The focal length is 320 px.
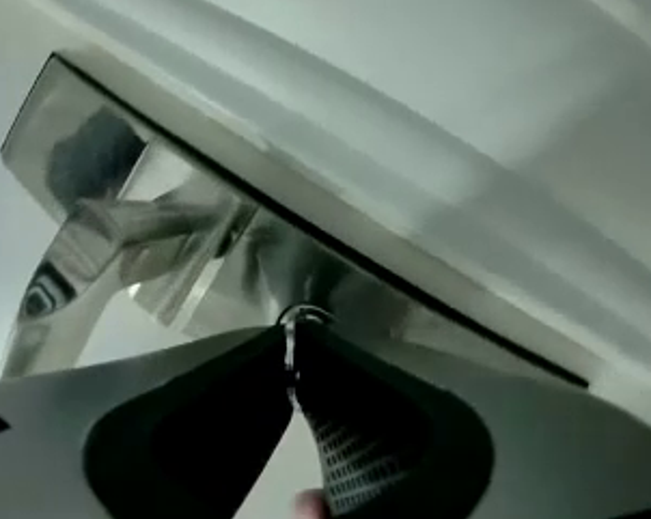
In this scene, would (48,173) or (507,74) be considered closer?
(507,74)

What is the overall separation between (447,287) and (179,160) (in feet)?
0.398

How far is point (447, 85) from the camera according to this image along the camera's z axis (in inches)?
3.53

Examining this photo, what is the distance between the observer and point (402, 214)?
10.9 centimetres

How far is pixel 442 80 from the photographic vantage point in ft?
0.293

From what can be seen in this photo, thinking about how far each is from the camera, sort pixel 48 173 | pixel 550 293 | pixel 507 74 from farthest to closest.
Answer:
1. pixel 48 173
2. pixel 550 293
3. pixel 507 74

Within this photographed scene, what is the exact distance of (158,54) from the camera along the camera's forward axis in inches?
3.88

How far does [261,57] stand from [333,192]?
59 millimetres

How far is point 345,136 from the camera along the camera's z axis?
10.2 centimetres

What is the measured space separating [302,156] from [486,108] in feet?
0.204

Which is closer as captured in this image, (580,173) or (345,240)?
(580,173)

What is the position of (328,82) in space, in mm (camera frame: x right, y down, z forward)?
(2, -58, 96)

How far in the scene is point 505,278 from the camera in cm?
11.3

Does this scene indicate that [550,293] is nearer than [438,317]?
Yes

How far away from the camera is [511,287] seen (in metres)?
0.115

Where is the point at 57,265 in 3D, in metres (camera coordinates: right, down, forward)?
(-0.082, 0.007, 0.085)

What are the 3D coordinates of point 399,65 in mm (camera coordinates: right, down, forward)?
(25, -60, 90)

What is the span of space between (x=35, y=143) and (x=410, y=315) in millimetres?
208

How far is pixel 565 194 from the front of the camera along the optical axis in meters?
0.098

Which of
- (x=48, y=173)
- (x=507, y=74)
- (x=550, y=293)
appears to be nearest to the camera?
(x=507, y=74)

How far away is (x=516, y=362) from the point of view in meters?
0.151

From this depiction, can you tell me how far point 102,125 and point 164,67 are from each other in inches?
2.16

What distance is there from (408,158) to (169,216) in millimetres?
88
